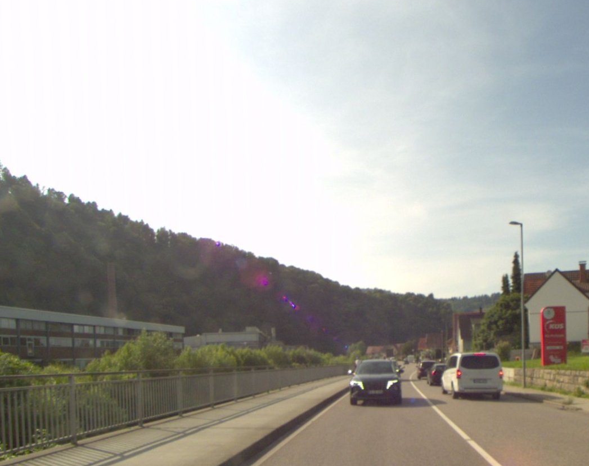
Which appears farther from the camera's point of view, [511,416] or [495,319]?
[495,319]

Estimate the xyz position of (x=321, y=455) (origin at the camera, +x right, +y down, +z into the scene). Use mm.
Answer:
(447, 3901, 8574)

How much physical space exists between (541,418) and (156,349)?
56.4 metres

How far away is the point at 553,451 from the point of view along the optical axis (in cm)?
797

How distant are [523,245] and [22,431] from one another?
74.9 ft

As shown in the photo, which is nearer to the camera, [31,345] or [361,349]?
[361,349]

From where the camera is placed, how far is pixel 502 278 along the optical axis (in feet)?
251

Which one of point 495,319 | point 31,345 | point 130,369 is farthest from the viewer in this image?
point 31,345

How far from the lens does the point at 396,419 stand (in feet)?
44.7

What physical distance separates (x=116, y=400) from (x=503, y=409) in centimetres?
1206

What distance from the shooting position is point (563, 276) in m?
49.7

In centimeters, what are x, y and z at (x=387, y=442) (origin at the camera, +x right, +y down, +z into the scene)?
(188, 419, 970)

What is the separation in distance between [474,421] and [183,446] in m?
7.75

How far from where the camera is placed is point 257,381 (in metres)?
20.5

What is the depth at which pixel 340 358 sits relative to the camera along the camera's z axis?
166 ft

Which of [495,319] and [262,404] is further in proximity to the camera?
[495,319]

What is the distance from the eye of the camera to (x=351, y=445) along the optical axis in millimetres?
9576

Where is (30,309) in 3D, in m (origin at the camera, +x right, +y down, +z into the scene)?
(-37.63, 11.68, 80.29)

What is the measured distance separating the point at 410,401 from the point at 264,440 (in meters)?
11.6

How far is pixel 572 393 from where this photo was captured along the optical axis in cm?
1688

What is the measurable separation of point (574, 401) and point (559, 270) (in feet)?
130

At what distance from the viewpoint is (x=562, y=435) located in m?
9.67

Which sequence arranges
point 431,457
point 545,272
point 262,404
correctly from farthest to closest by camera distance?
point 545,272
point 262,404
point 431,457
